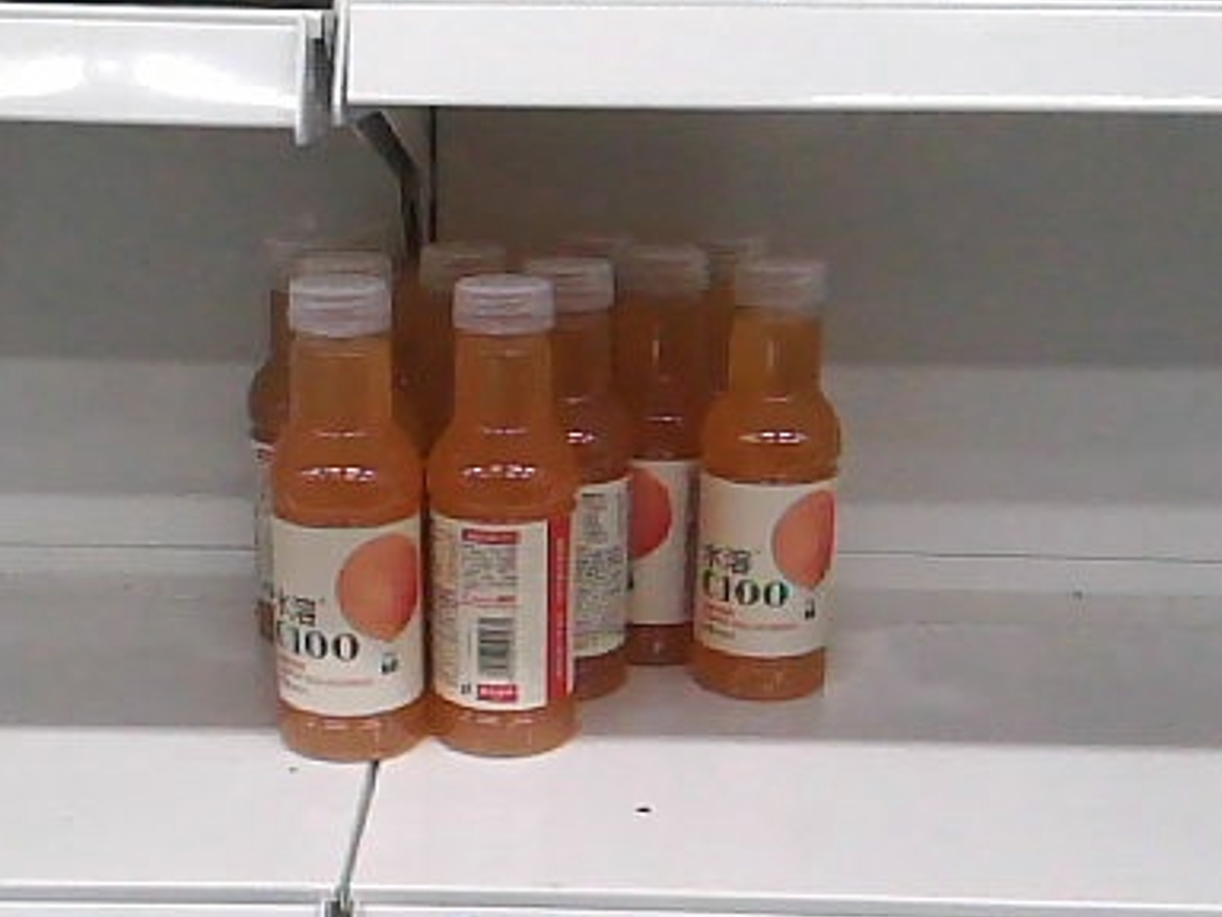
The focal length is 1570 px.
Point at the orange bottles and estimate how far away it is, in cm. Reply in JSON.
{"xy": [504, 520], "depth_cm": 63.2}
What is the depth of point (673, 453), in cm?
73.0
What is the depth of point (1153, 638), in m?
0.811
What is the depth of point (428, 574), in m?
0.665
